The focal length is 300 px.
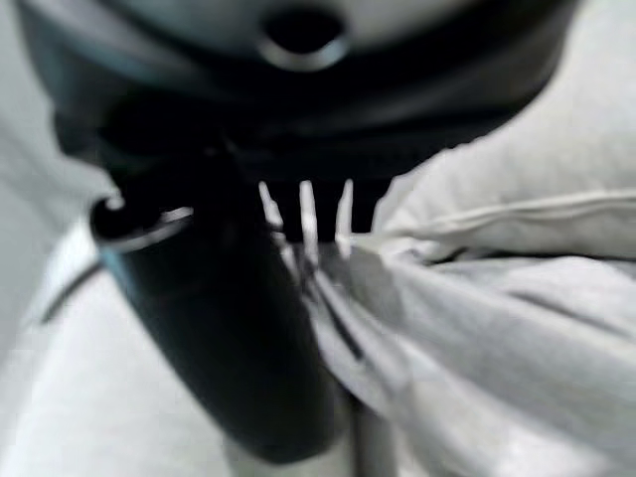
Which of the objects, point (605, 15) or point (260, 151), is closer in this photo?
point (260, 151)

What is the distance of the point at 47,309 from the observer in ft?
0.47

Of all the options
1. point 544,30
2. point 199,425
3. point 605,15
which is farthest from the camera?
point 605,15

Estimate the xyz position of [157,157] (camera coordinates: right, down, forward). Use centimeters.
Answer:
(-3.3, -1.9, 6.2)

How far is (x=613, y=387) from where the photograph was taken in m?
0.09

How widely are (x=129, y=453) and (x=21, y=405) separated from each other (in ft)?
0.16

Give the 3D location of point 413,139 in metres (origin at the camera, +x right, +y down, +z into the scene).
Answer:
(0.020, -0.022, 0.062)

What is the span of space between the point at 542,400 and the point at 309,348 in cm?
8.6

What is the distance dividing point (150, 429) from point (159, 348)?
0.05 m

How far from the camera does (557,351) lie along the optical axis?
10.5 centimetres

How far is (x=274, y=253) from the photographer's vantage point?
77mm

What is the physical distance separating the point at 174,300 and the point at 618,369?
13.1 cm

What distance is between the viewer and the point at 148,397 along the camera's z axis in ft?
0.33

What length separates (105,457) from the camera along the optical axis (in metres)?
0.09

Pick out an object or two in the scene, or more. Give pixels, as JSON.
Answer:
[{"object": "grey garment", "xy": [478, 327]}]

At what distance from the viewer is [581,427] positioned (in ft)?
0.32

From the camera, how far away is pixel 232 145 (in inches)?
2.48
